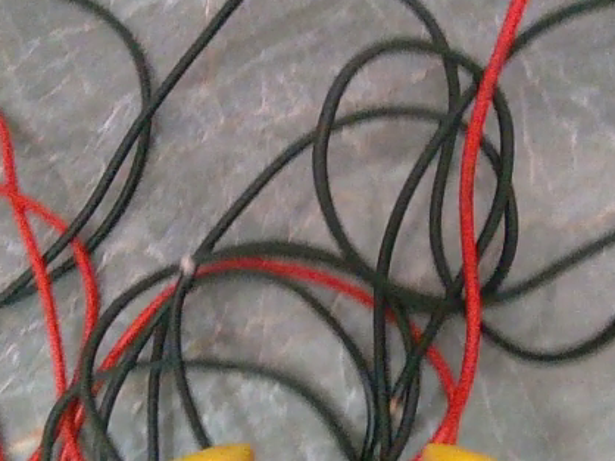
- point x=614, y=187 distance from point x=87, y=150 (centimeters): 15.8
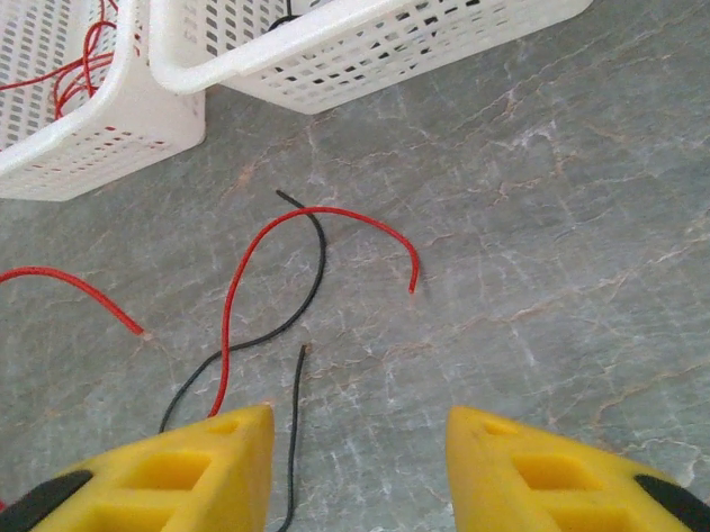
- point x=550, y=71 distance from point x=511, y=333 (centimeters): 15.0
